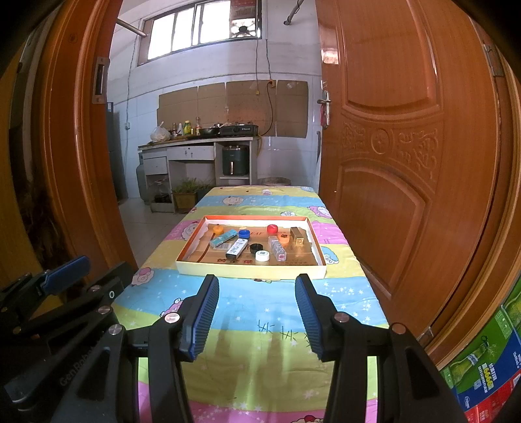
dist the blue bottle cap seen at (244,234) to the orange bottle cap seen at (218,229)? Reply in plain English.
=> Measured in 3D, the distance from the blue bottle cap seen at (244,234) to the orange bottle cap seen at (218,229) is 0.082 m.
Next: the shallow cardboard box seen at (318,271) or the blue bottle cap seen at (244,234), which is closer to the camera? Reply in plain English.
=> Of the blue bottle cap seen at (244,234) and the shallow cardboard box seen at (318,271), the one nearer the lens is the shallow cardboard box.
